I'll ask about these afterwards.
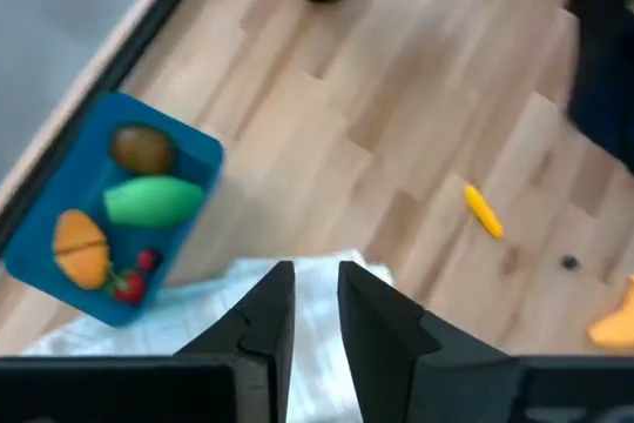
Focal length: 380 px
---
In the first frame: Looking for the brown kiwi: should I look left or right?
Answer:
Left.
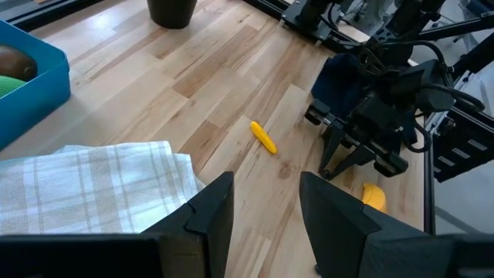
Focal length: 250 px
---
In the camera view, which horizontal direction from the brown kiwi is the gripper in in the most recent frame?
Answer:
Right.
